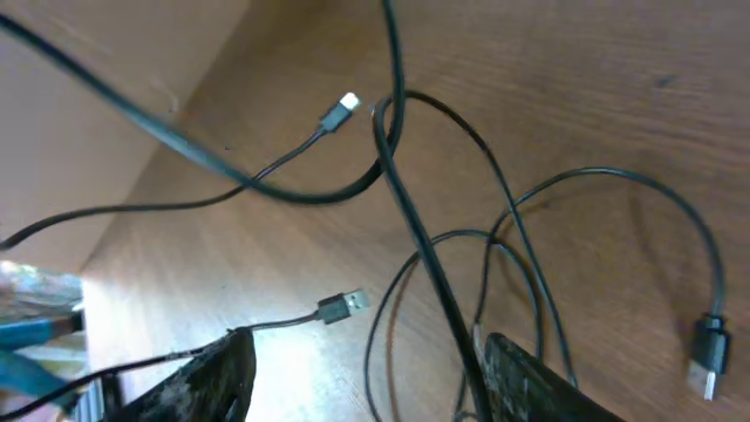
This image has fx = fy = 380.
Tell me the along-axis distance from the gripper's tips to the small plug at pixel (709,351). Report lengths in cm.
Still 5.7 centimeters.

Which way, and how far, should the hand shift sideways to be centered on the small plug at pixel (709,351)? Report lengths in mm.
Best guess: 151 millimeters to the right.

